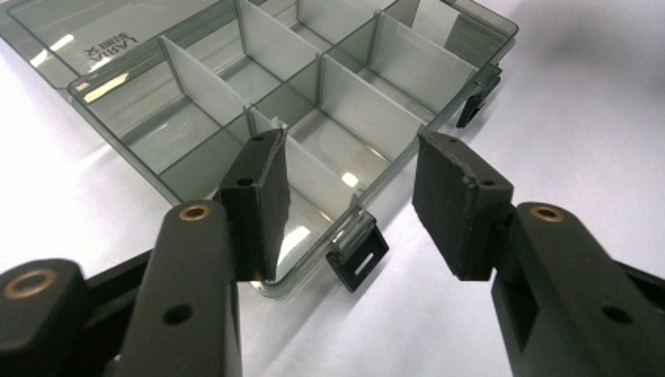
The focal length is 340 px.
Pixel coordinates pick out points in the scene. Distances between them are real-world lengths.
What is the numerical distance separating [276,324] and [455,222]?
0.319 ft

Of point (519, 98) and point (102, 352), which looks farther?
point (519, 98)

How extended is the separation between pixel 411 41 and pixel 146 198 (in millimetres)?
162

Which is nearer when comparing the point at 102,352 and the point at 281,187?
the point at 102,352

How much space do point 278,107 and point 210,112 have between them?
1.83 inches

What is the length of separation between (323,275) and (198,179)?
7.2cm

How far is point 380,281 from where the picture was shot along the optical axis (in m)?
0.160

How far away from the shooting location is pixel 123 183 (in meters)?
0.172

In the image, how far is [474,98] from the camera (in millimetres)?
182

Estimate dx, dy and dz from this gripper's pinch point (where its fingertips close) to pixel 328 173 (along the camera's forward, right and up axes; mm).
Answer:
(32, -6, 1)

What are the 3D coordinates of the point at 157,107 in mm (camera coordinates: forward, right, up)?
(194, -100, 46)

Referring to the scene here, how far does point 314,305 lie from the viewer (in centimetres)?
15.3

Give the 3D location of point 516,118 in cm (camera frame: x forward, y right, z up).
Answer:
(21.6, 11.7, 4.5)

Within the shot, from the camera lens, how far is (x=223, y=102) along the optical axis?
16.9 centimetres

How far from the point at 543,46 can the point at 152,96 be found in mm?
274

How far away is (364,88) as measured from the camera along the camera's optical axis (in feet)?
0.538

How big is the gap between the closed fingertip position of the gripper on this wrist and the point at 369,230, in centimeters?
4.4

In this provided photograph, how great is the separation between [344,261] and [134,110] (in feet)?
0.487

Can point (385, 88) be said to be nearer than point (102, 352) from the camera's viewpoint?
No

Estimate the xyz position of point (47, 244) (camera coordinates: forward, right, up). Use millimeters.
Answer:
(155, -131, -26)

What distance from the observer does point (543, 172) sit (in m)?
0.199

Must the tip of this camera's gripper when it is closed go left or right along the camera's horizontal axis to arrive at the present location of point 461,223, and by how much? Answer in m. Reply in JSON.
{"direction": "right", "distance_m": 0.027}

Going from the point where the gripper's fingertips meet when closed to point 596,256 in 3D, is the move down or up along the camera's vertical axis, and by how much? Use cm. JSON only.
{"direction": "down", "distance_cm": 1.7}

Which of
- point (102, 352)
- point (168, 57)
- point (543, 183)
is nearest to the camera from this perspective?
point (102, 352)

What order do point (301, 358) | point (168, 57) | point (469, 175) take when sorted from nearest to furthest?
point (469, 175), point (301, 358), point (168, 57)

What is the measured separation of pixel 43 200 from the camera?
164mm

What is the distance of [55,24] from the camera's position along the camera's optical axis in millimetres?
211
